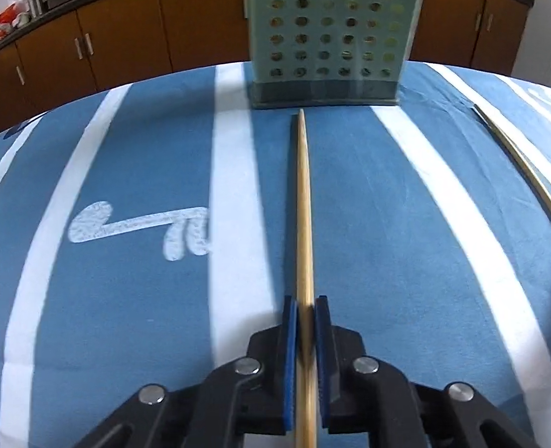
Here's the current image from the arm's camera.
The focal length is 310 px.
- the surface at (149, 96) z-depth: 27.8 centimeters
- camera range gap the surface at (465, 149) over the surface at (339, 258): 5.7 centimeters
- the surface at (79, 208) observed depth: 18.0 centimeters
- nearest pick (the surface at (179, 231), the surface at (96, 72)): the surface at (179, 231)
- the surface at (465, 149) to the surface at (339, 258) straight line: 15.1 centimeters
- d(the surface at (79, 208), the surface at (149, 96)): 15.3 centimeters
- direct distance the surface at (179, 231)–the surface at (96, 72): 140.3 centimeters
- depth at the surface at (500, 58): 123.7 centimeters
